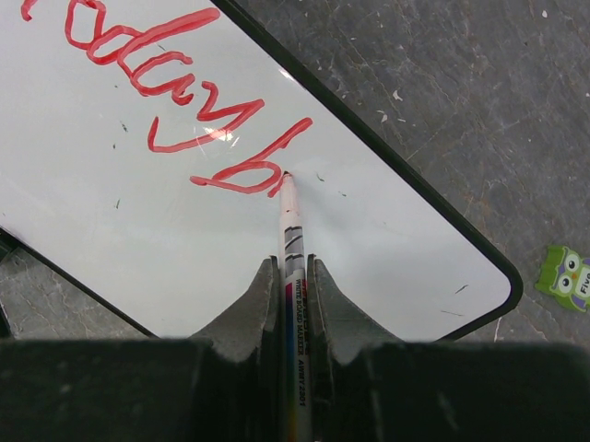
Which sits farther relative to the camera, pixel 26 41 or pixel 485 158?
pixel 485 158

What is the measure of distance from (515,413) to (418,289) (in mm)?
188

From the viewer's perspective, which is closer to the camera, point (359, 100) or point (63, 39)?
point (63, 39)

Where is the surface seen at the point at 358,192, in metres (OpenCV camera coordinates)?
(0.030, -0.013, 0.189)

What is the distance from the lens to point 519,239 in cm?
39.4

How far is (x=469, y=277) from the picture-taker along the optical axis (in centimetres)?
20.0

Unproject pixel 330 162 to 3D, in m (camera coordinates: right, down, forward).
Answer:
(0.016, -0.027, 0.184)

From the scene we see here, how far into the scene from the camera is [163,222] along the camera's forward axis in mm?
224

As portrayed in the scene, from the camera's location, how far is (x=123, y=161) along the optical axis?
20.9 cm

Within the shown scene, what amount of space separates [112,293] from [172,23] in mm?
178

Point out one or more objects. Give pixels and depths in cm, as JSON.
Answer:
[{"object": "green owl card", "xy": [572, 279], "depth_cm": 38.8}, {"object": "white marker pen", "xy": [290, 230], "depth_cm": 15.8}, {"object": "whiteboard", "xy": [78, 230], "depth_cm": 24.1}]

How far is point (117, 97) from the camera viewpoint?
19.0cm

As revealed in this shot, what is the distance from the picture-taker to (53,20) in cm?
17.8

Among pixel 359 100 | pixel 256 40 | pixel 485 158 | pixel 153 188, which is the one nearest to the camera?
pixel 256 40

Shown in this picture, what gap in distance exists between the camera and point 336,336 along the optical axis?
0.075 m

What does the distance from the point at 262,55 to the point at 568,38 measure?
41.6 centimetres

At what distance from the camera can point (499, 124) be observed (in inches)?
15.39

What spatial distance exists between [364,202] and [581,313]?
36.6 centimetres
